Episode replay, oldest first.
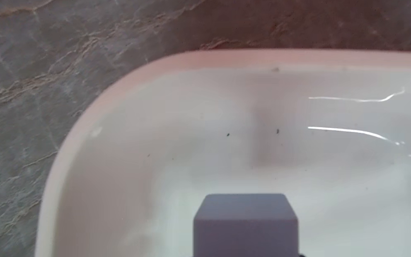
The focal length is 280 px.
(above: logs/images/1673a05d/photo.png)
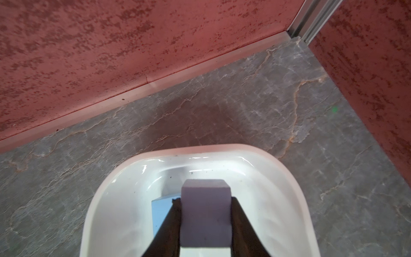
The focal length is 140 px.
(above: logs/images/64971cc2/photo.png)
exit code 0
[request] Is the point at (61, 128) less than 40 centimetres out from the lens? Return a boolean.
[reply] true
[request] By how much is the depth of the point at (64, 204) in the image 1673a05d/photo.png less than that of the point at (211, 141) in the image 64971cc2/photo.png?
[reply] 9.5 centimetres
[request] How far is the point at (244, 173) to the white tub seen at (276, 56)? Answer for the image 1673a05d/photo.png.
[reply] 7.5 centimetres
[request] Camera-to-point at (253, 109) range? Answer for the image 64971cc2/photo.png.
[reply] 19.8 centimetres
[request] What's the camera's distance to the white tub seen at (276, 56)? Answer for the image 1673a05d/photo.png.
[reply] 8.2 centimetres
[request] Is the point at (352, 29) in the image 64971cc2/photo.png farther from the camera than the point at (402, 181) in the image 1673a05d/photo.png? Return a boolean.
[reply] true
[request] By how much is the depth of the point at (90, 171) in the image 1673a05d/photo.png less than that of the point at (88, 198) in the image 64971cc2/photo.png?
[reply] 7.5 centimetres
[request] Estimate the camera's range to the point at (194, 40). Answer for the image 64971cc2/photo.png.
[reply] 19.2 centimetres
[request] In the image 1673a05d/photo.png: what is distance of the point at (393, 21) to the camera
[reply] 13.7 centimetres
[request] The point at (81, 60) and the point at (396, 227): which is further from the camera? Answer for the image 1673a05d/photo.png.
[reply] the point at (81, 60)
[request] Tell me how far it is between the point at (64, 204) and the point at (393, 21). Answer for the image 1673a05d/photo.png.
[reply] 16.8 centimetres
